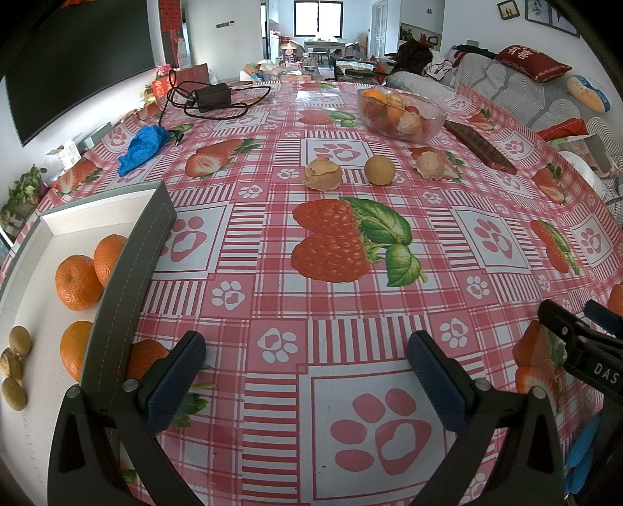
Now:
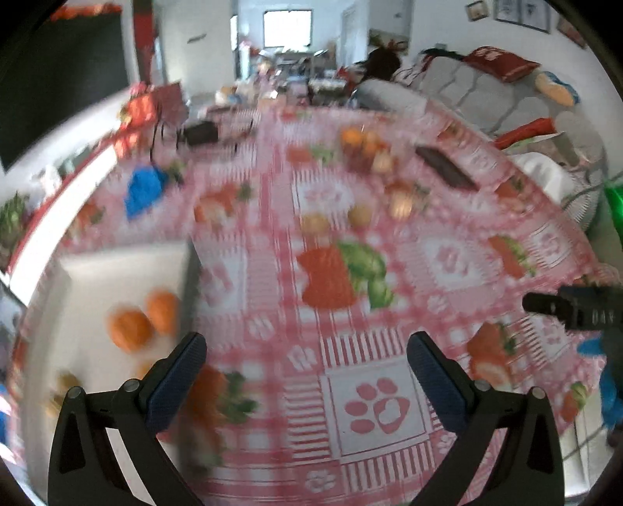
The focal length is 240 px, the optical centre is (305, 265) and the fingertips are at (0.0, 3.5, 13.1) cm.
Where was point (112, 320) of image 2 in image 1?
[61, 272]
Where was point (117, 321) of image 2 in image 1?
[65, 273]
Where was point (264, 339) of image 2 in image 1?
[230, 312]
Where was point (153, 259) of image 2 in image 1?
[124, 208]
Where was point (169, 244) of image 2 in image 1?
[141, 189]
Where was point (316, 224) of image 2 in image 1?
[324, 176]
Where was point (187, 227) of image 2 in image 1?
[175, 178]
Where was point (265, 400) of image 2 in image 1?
[215, 401]
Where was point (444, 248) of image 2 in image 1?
[483, 222]
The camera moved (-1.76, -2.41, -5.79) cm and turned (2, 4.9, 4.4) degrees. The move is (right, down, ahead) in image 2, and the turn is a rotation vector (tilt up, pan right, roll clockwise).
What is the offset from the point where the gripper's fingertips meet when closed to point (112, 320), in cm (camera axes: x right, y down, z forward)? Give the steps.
Same point in image 1: (61, 272)
Lens distortion: too large to triangulate
Depth by eye ≈ 13.7 cm
Right of the camera ≈ -14.9 cm
Down from the camera ≈ 4.2 cm
From the fingertips = (right, down, depth) - fingertips = (-14.9, 4.2, 13.7) - (0.0, 3.5, 13.1) = (-14.9, 0.7, 0.6) cm
Between the fingers? no
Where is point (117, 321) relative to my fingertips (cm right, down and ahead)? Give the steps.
Same point in image 1: (65, 273)
Lens distortion: too large to triangulate
Depth by eye ≈ 13.7 cm
Right of the camera ≈ -14.3 cm
Down from the camera ≈ 4.3 cm
From the fingertips = (right, down, depth) - fingertips = (-14.3, 4.3, 13.7) - (0.0, 3.5, 13.1) = (-14.3, 0.8, 0.6) cm
Between the fingers? no
